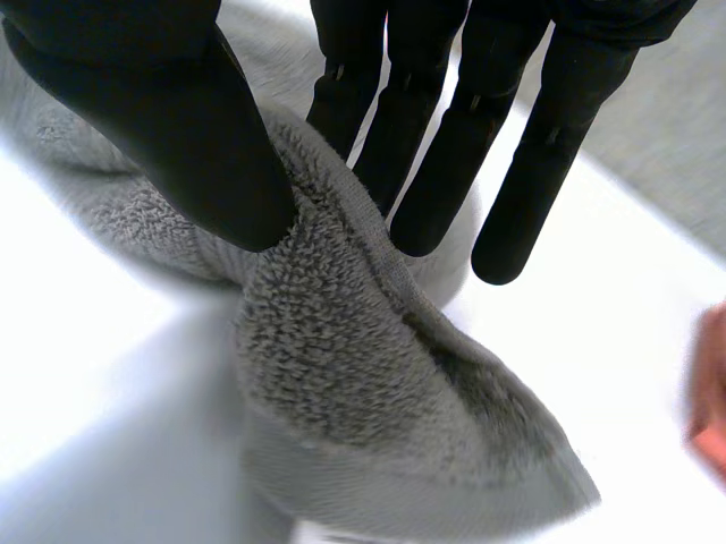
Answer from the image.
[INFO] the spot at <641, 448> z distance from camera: 8.8 inches
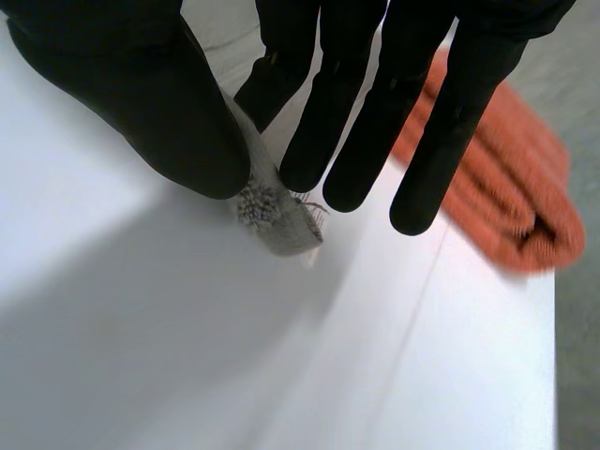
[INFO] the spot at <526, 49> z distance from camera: 22.0 inches
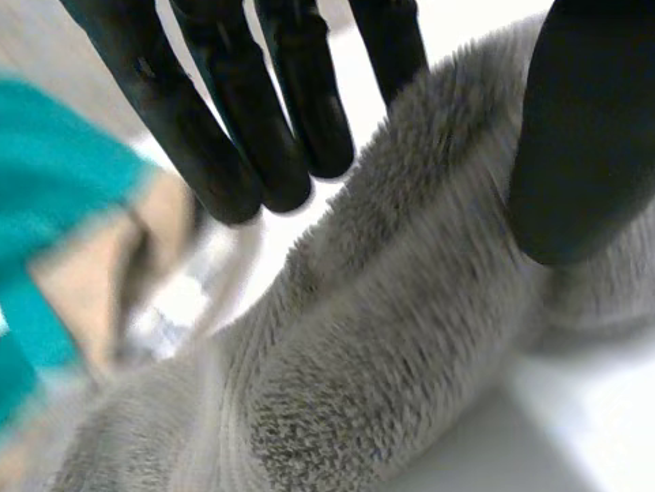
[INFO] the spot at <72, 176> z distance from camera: 13.7 inches
